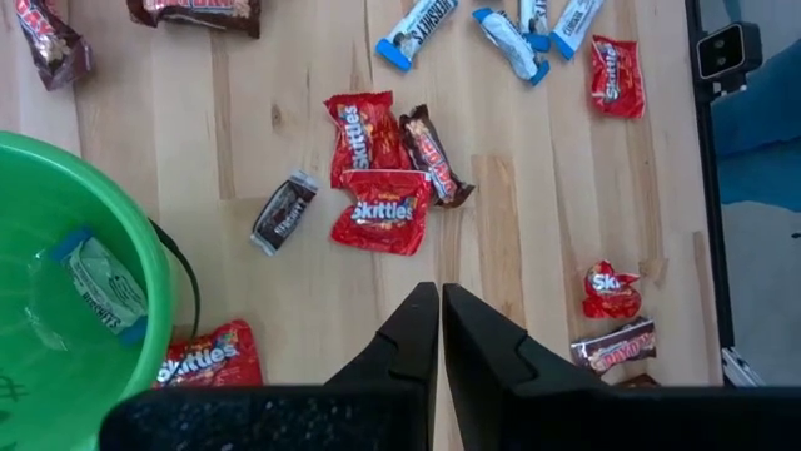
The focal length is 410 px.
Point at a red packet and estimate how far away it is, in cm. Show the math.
Position in the image: (618, 93)
Edge pixels: (618, 41), (618, 115)
Apparent size = 115 - 41 = 74 px
Actual size ≈ 7.6 cm
Distance = focal length × actual size / apparent size = 410 × 7.6 / 74 = 42.1 cm
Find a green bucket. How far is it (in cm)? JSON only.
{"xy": [70, 371], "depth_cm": 27.3}
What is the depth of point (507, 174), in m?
0.386
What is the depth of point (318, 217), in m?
0.342
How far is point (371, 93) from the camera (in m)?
0.347
